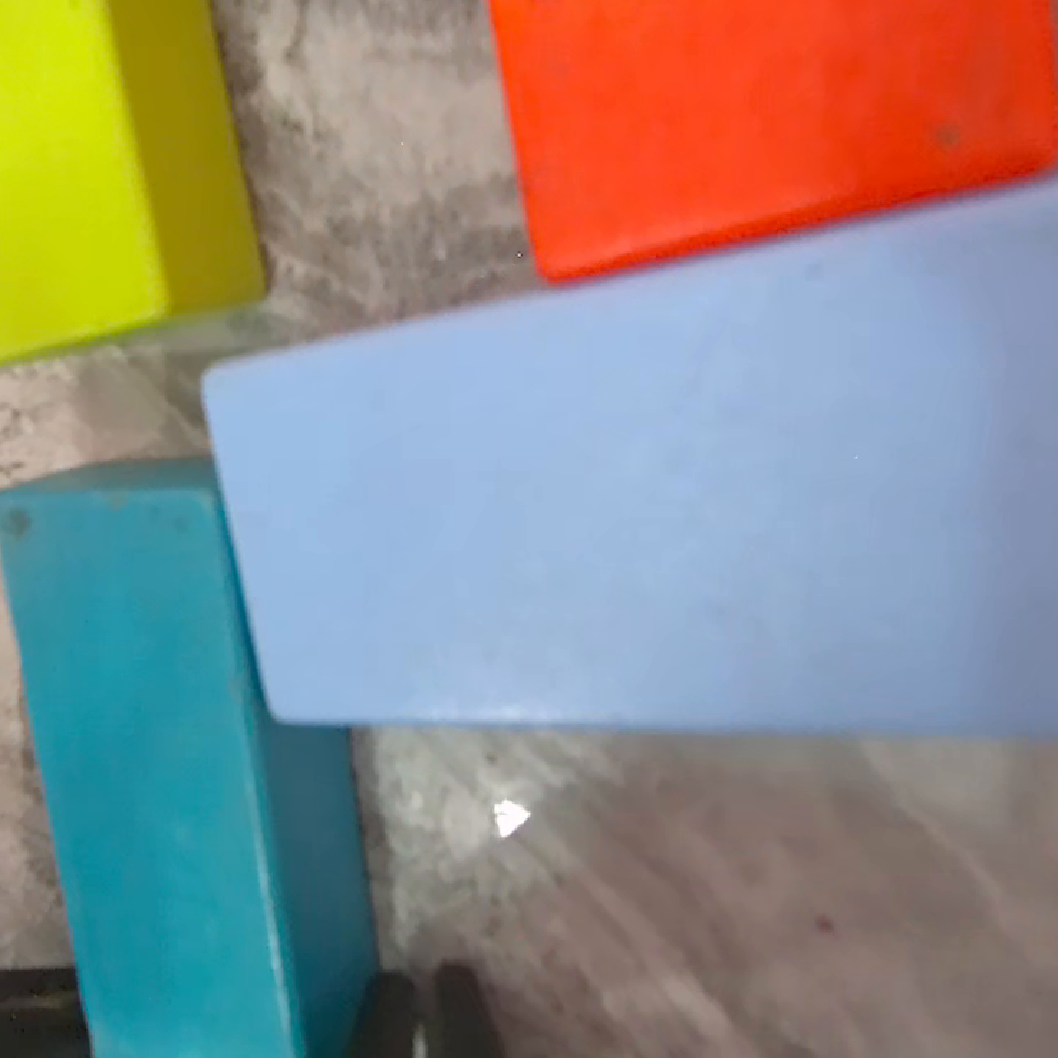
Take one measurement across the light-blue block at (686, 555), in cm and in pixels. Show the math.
True size: about 2.8 cm
Opposite edges: (651, 269), (709, 730)
Apparent size = sqrt((709 - 651)^2 + (730 - 269)^2) = 465 px
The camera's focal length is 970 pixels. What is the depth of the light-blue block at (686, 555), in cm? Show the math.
Distance = focal length * true size / apparent size = 970 * 2.8 / 465 = 5.8 cm
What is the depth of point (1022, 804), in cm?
6.9
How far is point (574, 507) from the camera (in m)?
0.06
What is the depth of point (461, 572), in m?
0.07
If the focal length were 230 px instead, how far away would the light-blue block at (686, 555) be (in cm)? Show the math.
Distance = focal length * true size / apparent size = 230 * 2.8 / 465 = 1.4 cm
